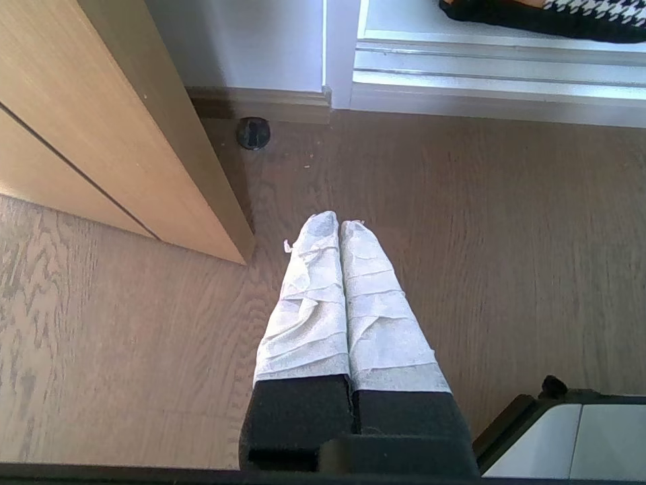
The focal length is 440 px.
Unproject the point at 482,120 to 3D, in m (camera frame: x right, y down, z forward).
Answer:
(0.280, -0.216, 0.796)

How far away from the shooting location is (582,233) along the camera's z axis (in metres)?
0.742

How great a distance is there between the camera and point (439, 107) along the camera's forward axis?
0.780 meters

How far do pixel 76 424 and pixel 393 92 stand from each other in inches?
29.28

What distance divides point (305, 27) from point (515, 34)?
15.33 inches

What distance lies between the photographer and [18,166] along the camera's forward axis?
0.514 m

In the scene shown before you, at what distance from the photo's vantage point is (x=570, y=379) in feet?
2.219

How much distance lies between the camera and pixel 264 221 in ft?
2.412

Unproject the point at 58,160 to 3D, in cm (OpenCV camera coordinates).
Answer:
(-28.1, -8.7, 44.3)

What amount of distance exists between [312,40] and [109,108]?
39.9 centimetres

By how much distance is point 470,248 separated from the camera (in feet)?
2.401

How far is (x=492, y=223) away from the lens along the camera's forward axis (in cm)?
74.4

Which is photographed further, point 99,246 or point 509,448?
point 99,246

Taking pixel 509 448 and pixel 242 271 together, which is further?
pixel 242 271

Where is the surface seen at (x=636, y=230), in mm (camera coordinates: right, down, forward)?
(510, -19, 745)

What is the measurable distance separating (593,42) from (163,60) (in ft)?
2.488

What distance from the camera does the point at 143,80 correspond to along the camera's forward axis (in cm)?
26.2

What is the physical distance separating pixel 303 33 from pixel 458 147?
0.341 meters

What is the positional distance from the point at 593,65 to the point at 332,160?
0.455 metres

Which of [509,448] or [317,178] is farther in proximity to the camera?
[317,178]

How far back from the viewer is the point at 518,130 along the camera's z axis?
79.2 centimetres
